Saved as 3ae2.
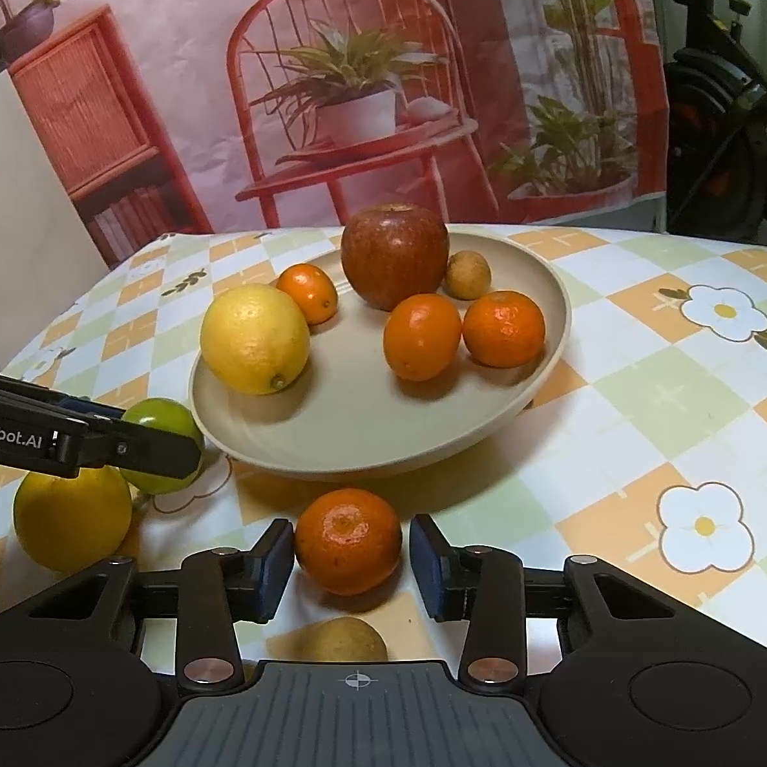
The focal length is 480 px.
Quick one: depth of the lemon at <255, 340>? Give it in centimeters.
Somewhere near 22.0 centimetres.
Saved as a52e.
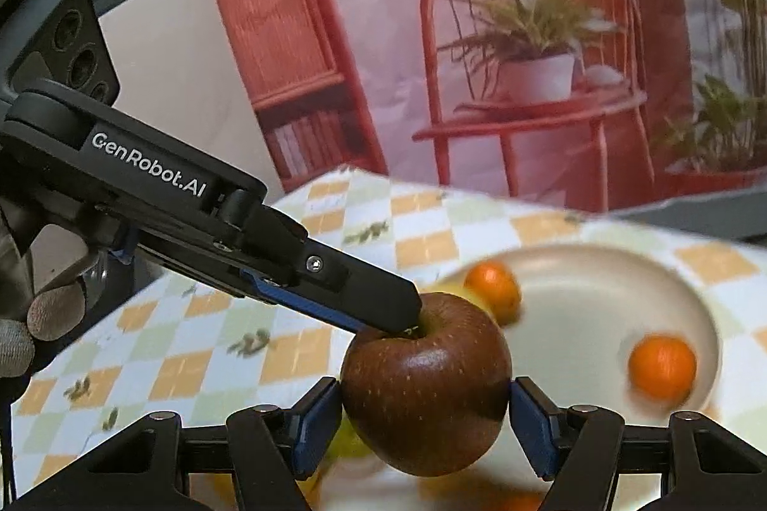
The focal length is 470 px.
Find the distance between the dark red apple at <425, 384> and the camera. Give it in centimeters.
12.3 centimetres or so.
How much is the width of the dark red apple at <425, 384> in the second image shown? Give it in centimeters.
About 5.2 centimetres.
